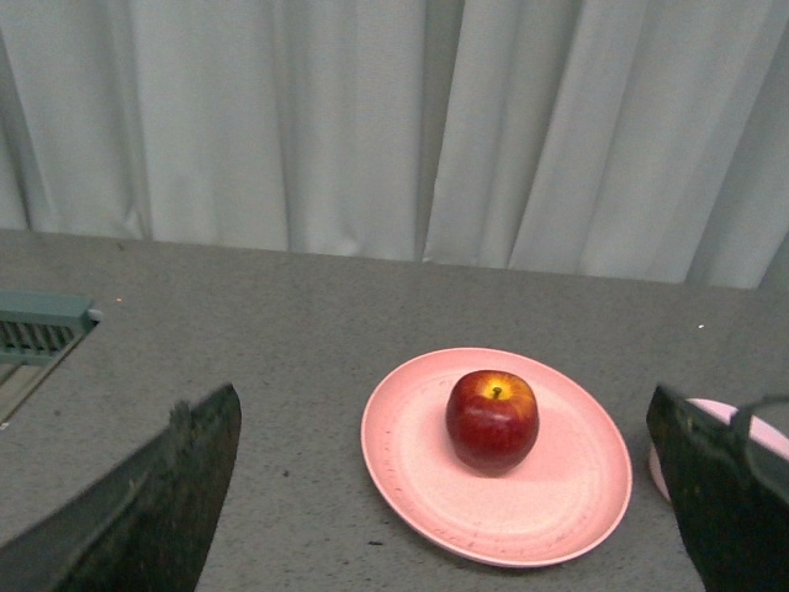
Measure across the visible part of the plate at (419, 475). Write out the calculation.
Physical size ~ 22.4 cm
Opposite edges: (369, 399), (623, 516)
Apparent size = sqrt((623 - 369)**2 + (516 - 399)**2) = 280 px
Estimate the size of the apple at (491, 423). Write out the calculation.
Physical size ~ 8.3 cm
Opposite edges: (491, 370), (491, 474)
Apparent size = 474 - 370 = 104 px
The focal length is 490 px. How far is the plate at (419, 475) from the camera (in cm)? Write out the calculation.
Distance from the camera = focal length * physical size / apparent size = 490 * 22.4 / 280 = 39.2 cm
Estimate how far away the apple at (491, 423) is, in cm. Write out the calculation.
Distance from the camera = focal length * physical size / apparent size = 490 * 8.3 / 104 = 39.1 cm
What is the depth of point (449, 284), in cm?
68.5
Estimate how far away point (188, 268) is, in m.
0.68
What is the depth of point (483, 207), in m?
0.68
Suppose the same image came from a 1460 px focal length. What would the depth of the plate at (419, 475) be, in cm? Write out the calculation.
Distance from the camera = focal length * physical size / apparent size = 1460 * 22.4 / 280 = 116.8 cm
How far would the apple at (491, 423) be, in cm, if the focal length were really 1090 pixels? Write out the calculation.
Distance from the camera = focal length * physical size / apparent size = 1090 * 8.3 / 104 = 87.0 cm
